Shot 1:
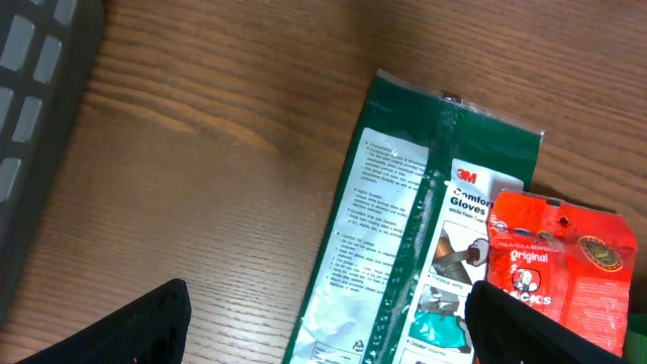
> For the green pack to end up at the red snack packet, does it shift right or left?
right
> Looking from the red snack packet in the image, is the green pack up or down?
up
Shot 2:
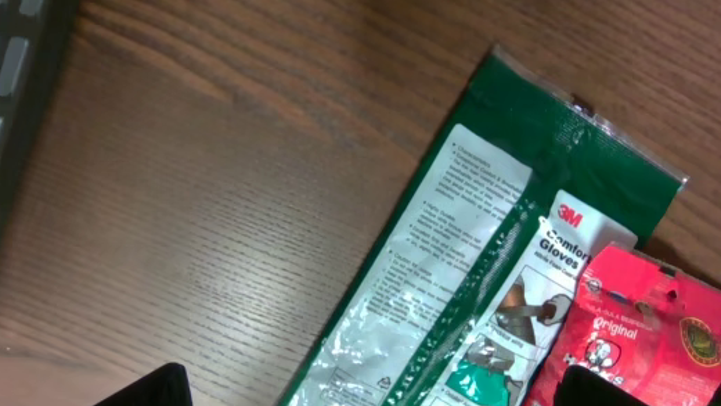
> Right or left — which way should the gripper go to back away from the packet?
left
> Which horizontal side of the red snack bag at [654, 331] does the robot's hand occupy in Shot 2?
left
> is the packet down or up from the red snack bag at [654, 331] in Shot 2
up
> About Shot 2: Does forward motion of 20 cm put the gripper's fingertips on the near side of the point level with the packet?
No.
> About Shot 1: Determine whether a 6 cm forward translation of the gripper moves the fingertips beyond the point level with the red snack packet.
No.
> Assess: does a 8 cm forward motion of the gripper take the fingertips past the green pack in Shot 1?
No.
